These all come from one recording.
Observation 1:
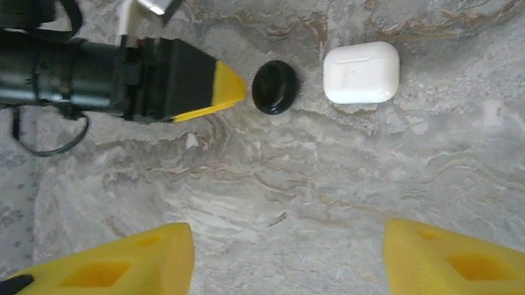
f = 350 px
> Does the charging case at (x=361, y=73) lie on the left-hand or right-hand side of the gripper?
The answer is right.
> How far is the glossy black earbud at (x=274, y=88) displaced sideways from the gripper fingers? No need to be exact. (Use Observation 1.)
About 1 cm to the left.
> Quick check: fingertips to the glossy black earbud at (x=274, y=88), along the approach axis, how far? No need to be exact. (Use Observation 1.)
Looks like 21 cm.
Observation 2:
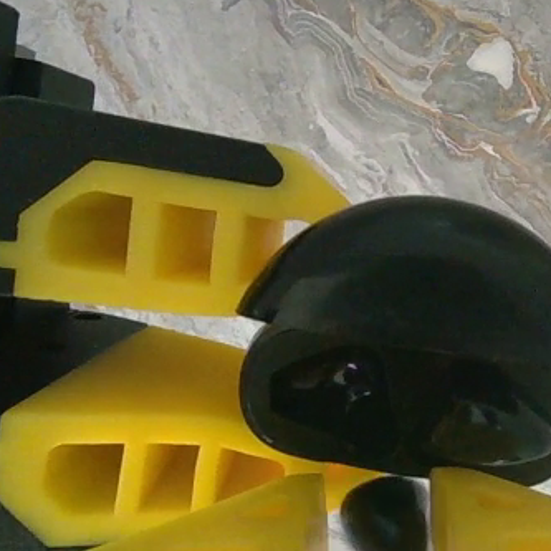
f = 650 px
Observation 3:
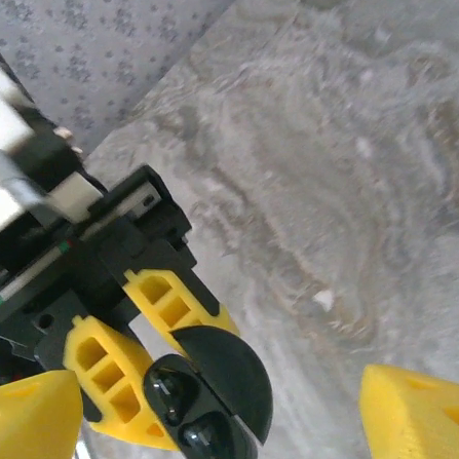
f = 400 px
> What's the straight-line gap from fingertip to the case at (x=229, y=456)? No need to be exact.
It measures 5 cm.
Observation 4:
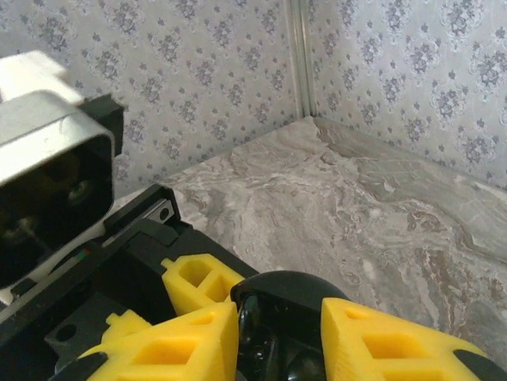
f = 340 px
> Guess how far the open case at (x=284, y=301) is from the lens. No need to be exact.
Roughly 10 cm.
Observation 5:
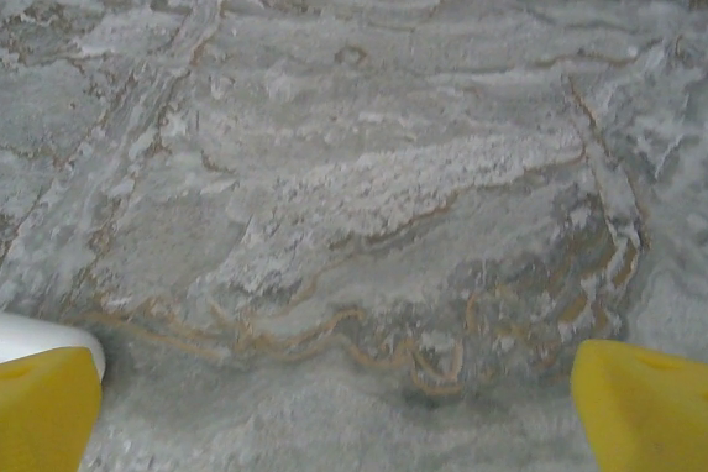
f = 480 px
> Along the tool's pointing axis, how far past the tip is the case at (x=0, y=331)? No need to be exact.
Approx. 6 cm.
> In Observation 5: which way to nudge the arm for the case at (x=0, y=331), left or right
From what I can see, left.
